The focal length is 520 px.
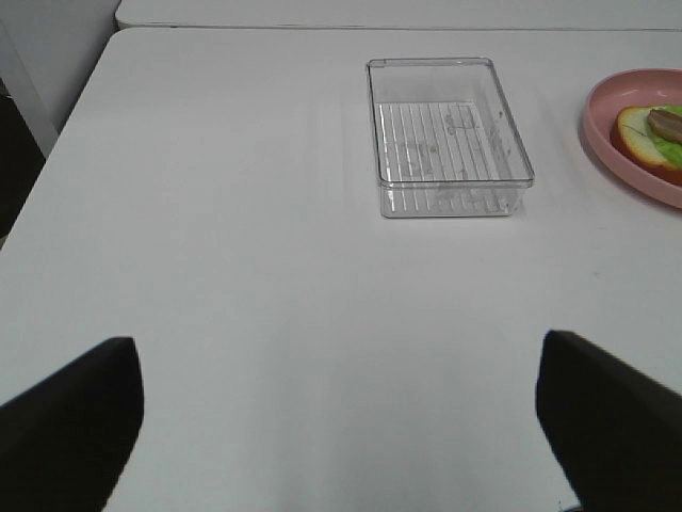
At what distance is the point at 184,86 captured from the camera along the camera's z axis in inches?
23.77

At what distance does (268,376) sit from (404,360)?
0.10 m

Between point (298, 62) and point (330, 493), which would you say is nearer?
point (330, 493)

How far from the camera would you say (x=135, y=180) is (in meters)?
0.51

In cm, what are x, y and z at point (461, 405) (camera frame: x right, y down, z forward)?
(8.5, 11.9, 36.5)

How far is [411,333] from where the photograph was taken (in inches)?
15.78

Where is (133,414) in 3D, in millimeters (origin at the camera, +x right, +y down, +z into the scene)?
(-44, 39, 115)

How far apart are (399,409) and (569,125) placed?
374 millimetres

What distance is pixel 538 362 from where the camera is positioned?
387 mm

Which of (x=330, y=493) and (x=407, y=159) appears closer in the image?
(x=330, y=493)

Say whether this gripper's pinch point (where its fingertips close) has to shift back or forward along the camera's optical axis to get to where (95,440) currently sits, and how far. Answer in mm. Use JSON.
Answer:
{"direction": "back", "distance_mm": 22}

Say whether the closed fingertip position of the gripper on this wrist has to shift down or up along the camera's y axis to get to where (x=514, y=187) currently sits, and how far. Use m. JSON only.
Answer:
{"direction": "up", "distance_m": 0.070}

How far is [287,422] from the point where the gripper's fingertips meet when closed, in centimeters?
25.6

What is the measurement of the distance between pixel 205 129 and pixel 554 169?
35.9cm

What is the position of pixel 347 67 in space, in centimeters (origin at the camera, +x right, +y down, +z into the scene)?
(1.1, -19.8, 63.3)

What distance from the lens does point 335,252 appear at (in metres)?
0.45

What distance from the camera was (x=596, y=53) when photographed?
2.164ft

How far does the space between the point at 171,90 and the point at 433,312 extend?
15.45 inches

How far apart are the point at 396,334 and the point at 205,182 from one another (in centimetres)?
23.7

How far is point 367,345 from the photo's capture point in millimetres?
394

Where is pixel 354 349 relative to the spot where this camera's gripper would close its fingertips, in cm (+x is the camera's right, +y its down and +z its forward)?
(1.1, 5.5, 27.1)

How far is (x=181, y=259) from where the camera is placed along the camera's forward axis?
44.4 cm

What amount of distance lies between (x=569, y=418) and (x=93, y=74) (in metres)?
0.65

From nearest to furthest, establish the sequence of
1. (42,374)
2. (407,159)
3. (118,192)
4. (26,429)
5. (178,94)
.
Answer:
1. (26,429)
2. (42,374)
3. (118,192)
4. (407,159)
5. (178,94)

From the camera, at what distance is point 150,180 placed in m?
0.51

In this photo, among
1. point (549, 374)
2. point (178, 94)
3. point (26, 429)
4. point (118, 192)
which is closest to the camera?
point (26, 429)

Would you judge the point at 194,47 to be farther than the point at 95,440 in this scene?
Yes
